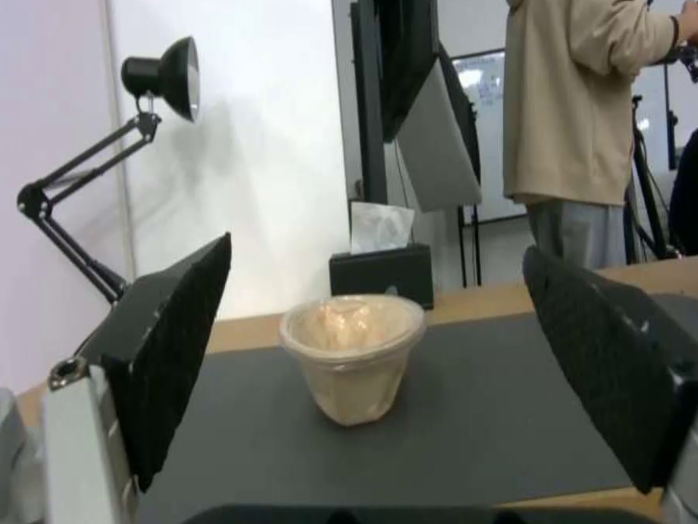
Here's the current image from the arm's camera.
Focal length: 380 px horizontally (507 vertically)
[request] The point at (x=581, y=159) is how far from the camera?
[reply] about 117.9 cm
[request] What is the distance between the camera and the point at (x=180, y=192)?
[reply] about 92.9 cm
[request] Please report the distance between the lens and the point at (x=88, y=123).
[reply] about 88.5 cm
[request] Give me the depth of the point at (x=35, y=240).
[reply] about 89.3 cm
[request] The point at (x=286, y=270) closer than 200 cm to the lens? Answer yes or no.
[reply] yes
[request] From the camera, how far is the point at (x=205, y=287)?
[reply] about 11.0 cm
